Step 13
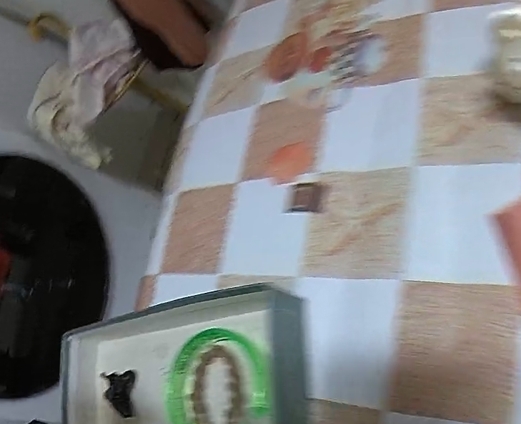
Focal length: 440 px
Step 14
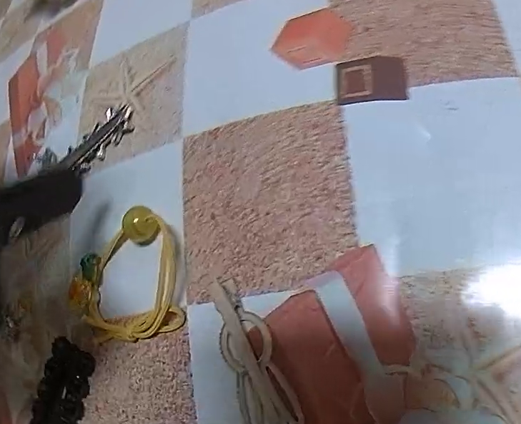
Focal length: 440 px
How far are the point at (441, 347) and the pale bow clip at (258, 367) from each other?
60 mm.
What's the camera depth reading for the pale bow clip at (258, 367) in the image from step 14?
140 mm.
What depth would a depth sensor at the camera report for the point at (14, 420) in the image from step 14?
185 mm.
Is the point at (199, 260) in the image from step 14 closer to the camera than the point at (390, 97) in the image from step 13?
Yes.
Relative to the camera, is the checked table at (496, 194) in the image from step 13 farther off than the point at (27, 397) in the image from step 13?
No.
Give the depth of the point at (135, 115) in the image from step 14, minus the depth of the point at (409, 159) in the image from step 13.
-47 mm.
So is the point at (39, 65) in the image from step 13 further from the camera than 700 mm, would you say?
Yes.
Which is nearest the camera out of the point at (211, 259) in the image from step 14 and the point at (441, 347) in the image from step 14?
The point at (441, 347) in the image from step 14.
